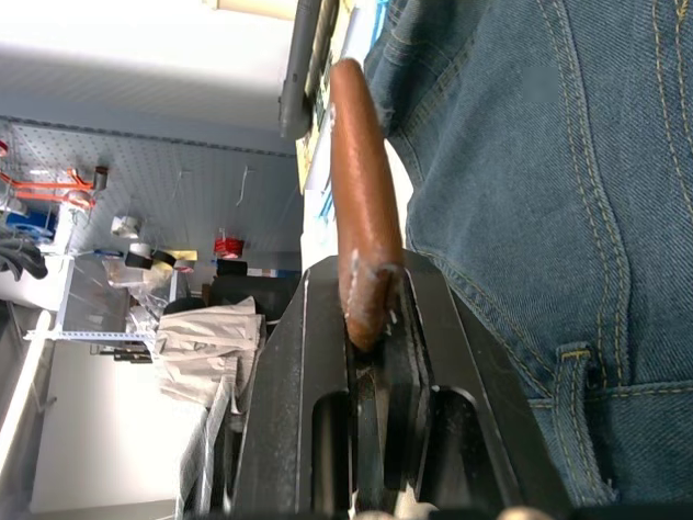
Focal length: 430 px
pixel (481, 114) depth estimate:
22cm
depth at pixel (473, 70):
22cm
camera range to pixel (338, 149):
7cm
